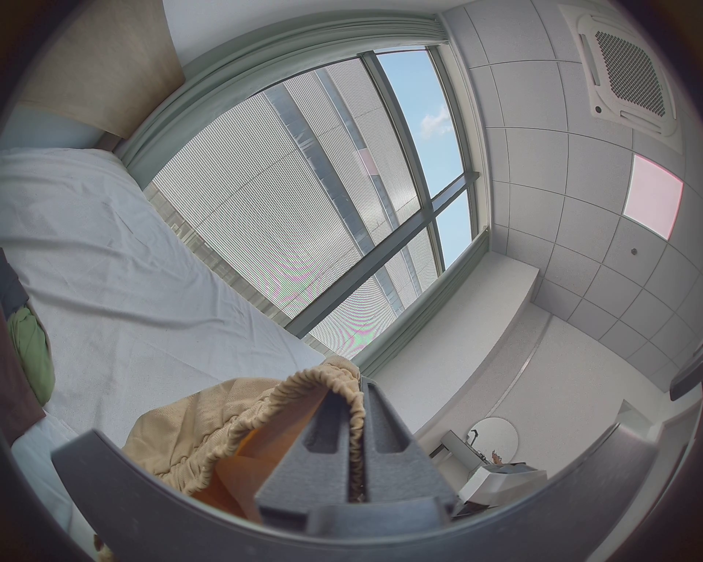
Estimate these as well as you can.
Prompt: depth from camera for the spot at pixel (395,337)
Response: 1.93 meters

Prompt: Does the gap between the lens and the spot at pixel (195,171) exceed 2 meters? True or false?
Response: false

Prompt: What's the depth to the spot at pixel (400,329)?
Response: 1.92 meters

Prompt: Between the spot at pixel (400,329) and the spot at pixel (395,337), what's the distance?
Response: 0.09 meters

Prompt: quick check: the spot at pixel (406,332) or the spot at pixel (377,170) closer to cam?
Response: the spot at pixel (377,170)

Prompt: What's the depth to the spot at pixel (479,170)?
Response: 1.81 meters

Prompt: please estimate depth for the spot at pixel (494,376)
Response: 2.04 meters

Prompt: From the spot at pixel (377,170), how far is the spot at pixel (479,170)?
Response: 1.51 meters

